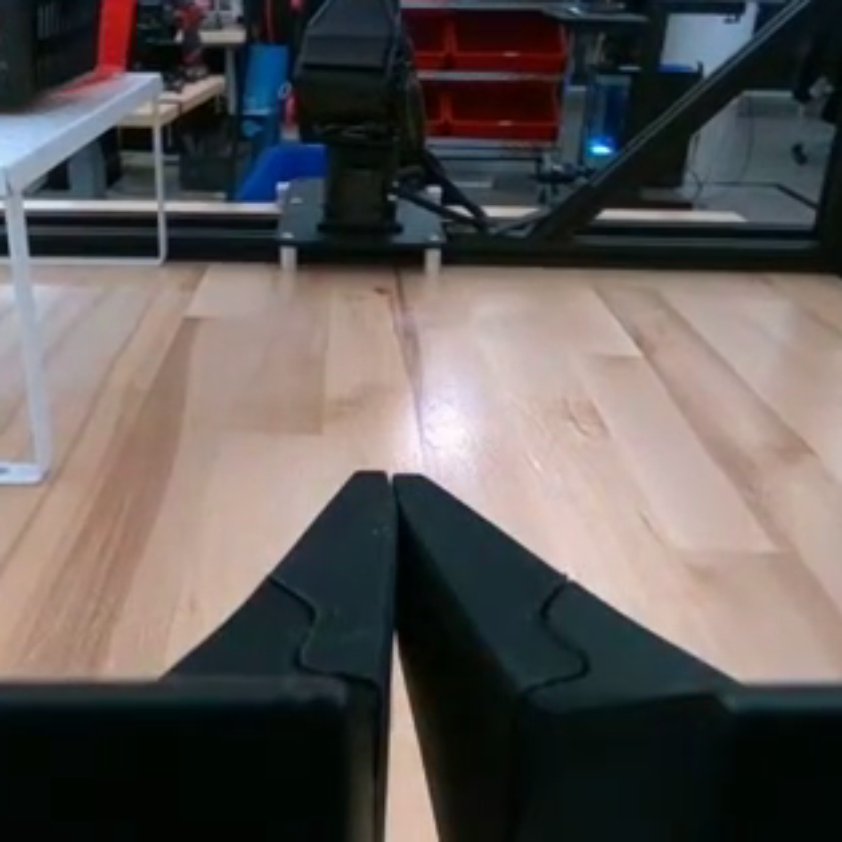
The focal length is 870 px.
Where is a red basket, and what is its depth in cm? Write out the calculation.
Position in the image: (511, 41)
Endpoints: (450, 38), (565, 46)
Size in the image = sqrt((565 - 450)**2 + (46 - 38)**2) = 115 px
Real size ~ 46.4 cm
Depth = focal length * real size / size in the image = 870 * 46.4 / 115 = 351.0 cm
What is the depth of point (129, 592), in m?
0.31
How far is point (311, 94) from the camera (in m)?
0.60
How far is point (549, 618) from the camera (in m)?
0.07
